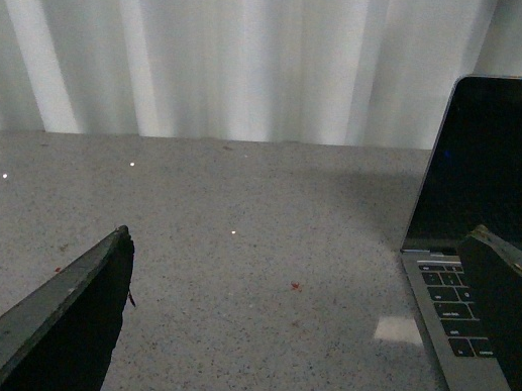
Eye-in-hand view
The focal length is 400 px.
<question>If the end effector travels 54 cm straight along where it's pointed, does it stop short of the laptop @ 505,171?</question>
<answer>No.</answer>
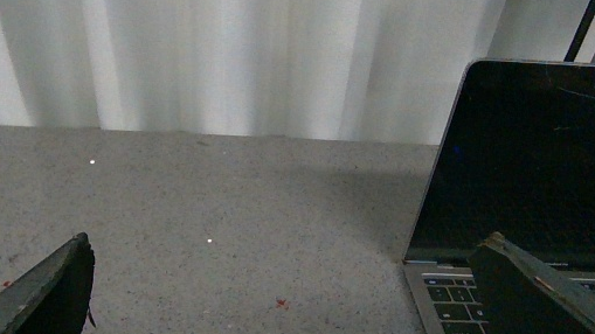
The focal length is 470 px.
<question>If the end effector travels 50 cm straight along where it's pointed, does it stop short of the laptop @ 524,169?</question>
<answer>No.</answer>
